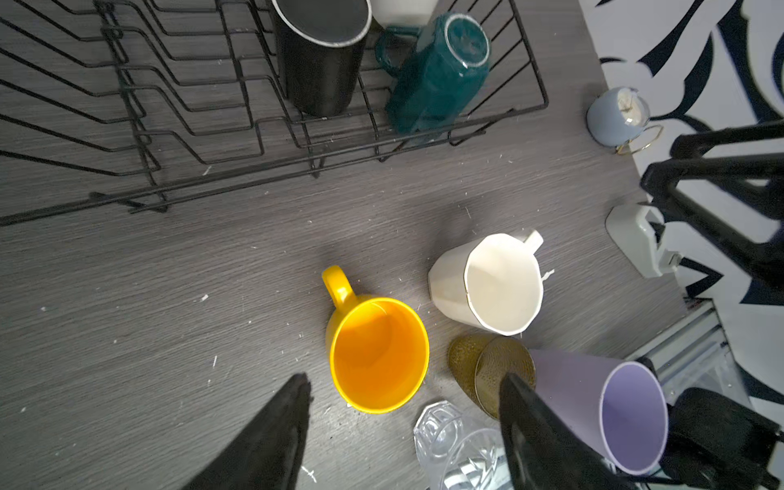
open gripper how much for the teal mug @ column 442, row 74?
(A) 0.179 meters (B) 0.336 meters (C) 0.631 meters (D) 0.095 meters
(D)
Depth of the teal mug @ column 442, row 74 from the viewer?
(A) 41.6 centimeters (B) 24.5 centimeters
(B)
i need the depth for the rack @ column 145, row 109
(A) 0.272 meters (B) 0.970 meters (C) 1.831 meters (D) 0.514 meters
(A)
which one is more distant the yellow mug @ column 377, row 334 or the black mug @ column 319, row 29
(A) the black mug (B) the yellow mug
(B)
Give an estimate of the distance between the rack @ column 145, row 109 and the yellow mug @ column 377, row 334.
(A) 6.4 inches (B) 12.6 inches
(B)
